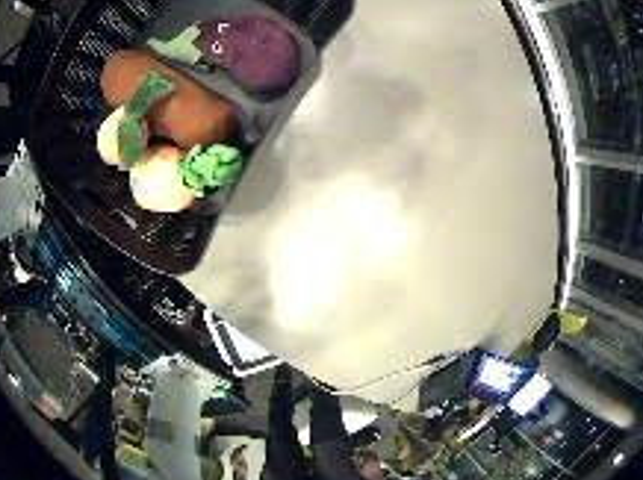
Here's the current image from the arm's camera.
If you measured from the camera, how much farther would point (231, 346) be than point (482, 30)?
875 millimetres
please estimate depth for point (337, 75)
271 millimetres
Where along the depth axis is point (334, 263), counting from the camera?
408 millimetres
